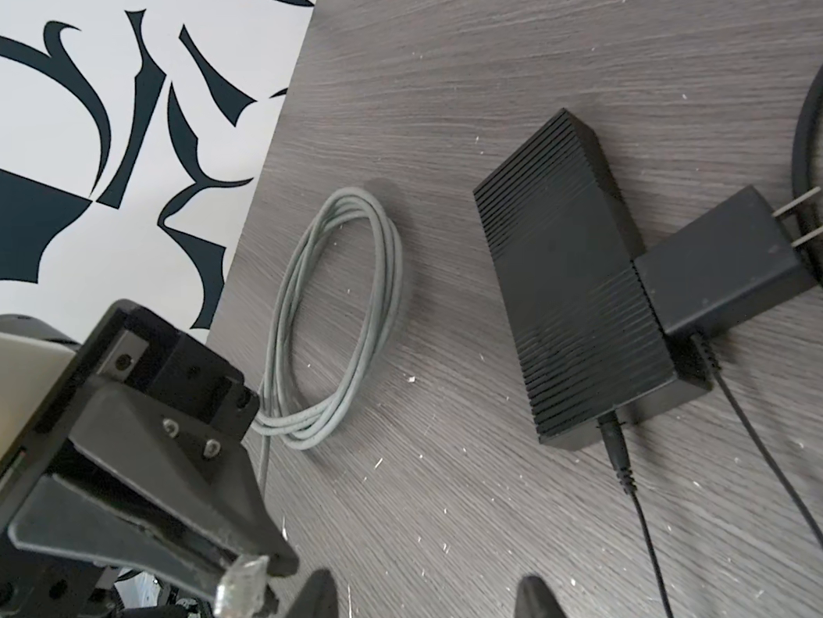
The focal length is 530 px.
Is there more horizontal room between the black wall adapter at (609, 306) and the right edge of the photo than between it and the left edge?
No.
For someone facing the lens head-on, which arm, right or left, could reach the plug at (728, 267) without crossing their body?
Left.
